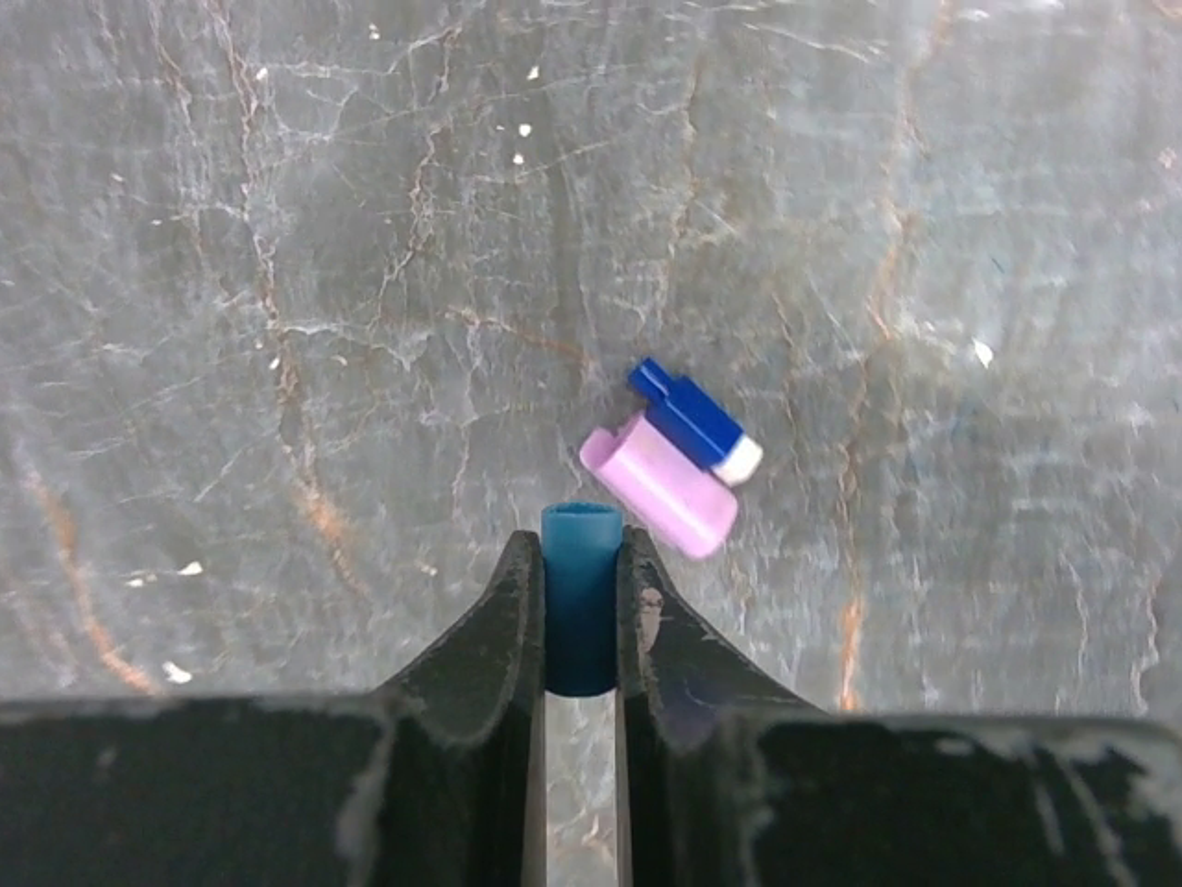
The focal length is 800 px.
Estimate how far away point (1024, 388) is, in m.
0.209
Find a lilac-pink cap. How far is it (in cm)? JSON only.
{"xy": [678, 499], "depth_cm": 21.3}
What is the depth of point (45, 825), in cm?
3.2
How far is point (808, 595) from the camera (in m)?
0.240
